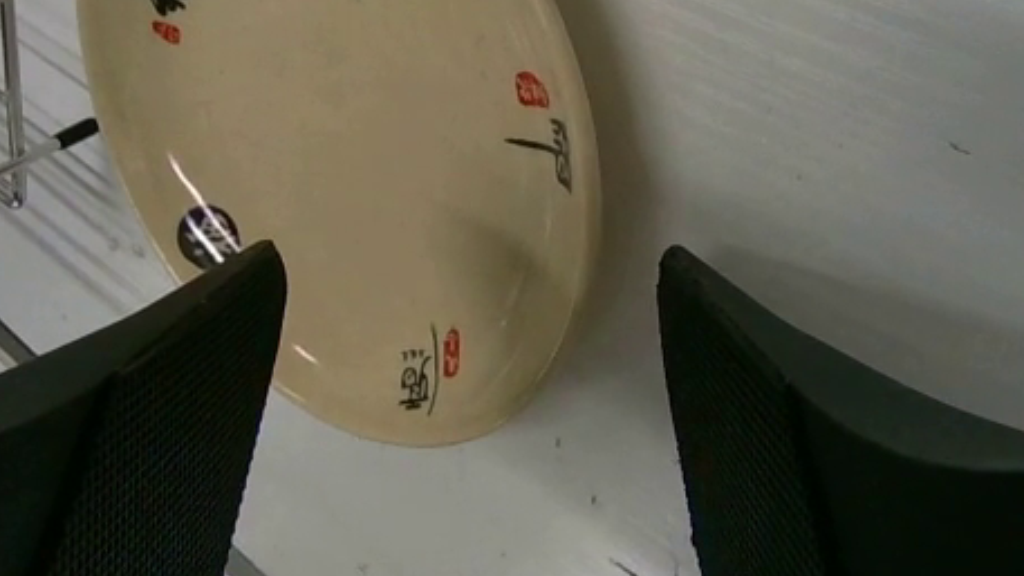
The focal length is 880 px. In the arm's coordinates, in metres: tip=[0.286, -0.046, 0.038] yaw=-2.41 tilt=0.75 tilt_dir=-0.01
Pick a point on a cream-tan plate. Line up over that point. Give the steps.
Cream-tan plate: pixel (330, 59)
Spot straight below the gripper: (543, 216)
Offset right in the image ≈ -0.060 m
Offset up in the image ≈ 0.019 m
Image right, in the arm's axes = (cos(yaw), sin(yaw)) = (cos(-2.41), sin(-2.41)) = (-0.744, -0.668)
Image up, in the arm's axes = (-sin(yaw), cos(yaw)) = (0.668, -0.744)
Move = offset right × image right + offset up × image up = -0.060 × (-0.744, -0.668) + 0.019 × (0.668, -0.744) = (0.057, 0.026) m
Target = tip + move = (0.286, -0.046) + (0.057, 0.026) = (0.343, -0.020) m
Length of the move = √(0.057² + 0.026²) = 0.063 m
Already lined up (within 0.02 m)? 0.063 ≥ 0.02, so no
